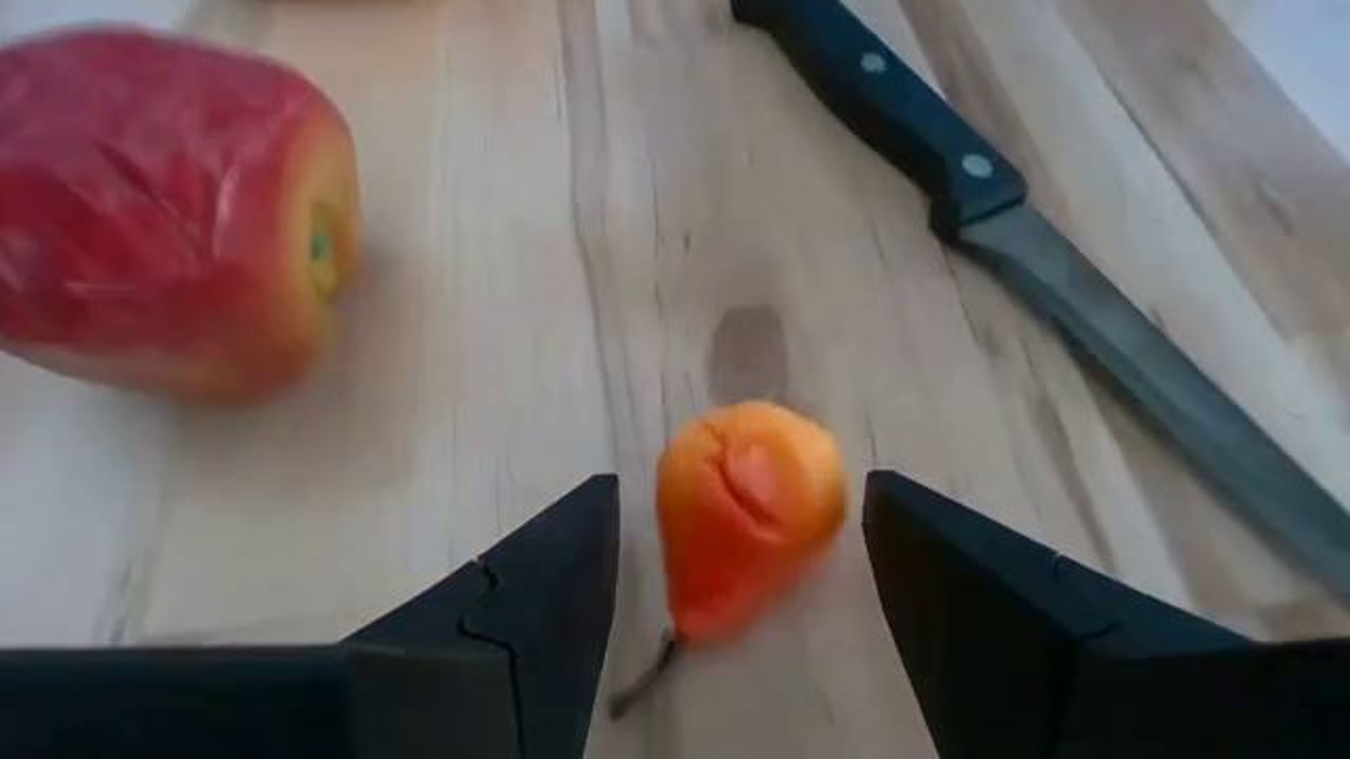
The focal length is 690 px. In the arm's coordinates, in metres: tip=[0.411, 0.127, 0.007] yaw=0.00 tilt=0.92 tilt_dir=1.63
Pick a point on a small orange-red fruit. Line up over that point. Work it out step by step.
Small orange-red fruit: pixel (745, 507)
Where the gripper would land: (754, 497)
Offset right in the image ≈ -0.002 m
Offset up in the image ≈ -0.005 m
Image right, in the arm's axes = (cos(yaw), sin(yaw)) = (cos(0.00), sin(0.00)) = (1.000, 0.000)
Image up, in the arm's axes = (-sin(yaw), cos(yaw)) = (0.000, 1.000)
Move = offset right * image right + offset up * image up = -0.002 * (1.000, 0.000) + (-0.005) * (0.000, 1.000) = (-0.002, -0.005) m
Target = tip + move = (0.411, 0.127) + (-0.002, -0.005) = (0.409, 0.122) m
Length of the move = sqrt((-0.002)^2 + (-0.005)^2) = 0.005 m
Already lined up (within 0.02 m)? 0.005 < 0.02, so yes
